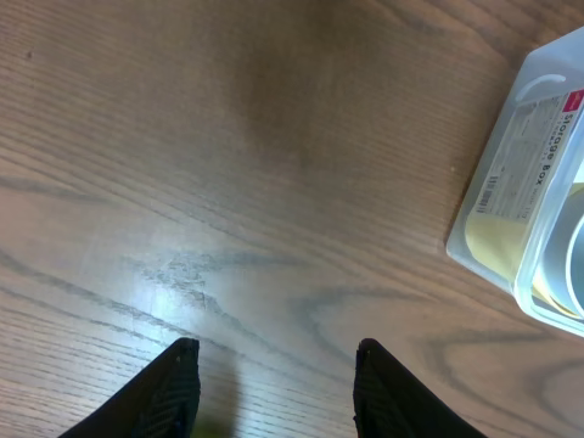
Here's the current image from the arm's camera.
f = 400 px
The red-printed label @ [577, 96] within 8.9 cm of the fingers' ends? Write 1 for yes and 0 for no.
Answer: 0
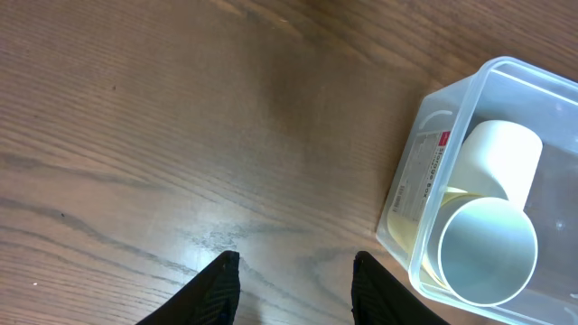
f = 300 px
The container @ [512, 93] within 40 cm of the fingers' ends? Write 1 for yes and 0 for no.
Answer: 1
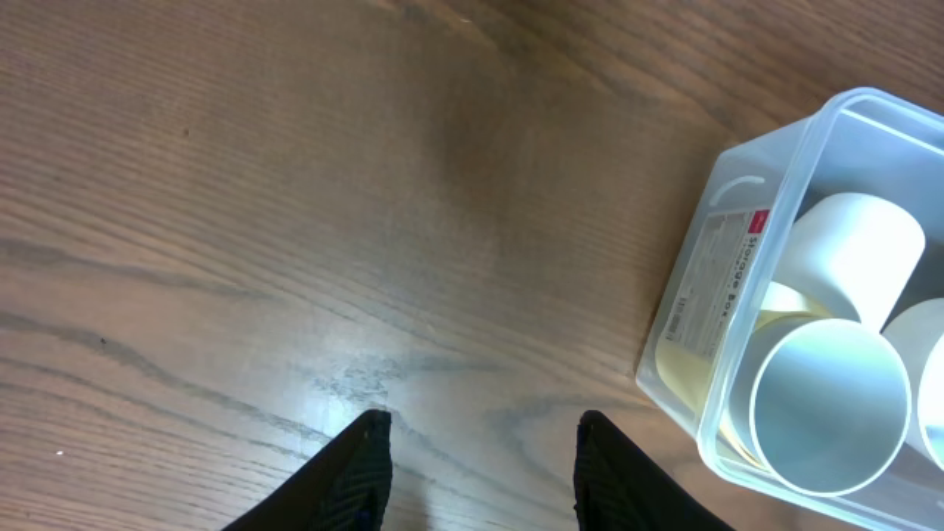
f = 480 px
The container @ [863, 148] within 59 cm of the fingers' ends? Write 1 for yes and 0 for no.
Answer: 1
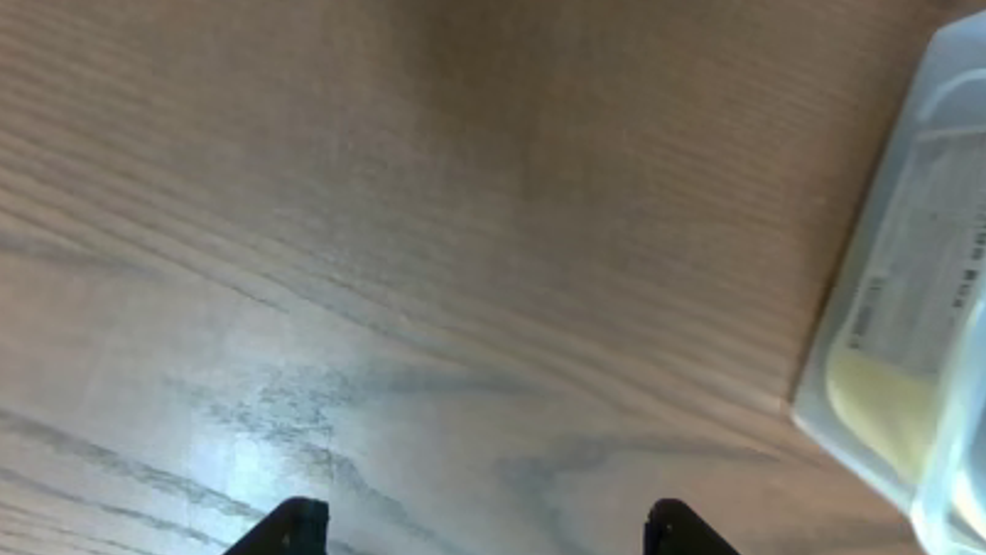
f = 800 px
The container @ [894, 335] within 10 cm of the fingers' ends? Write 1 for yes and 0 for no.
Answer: 0
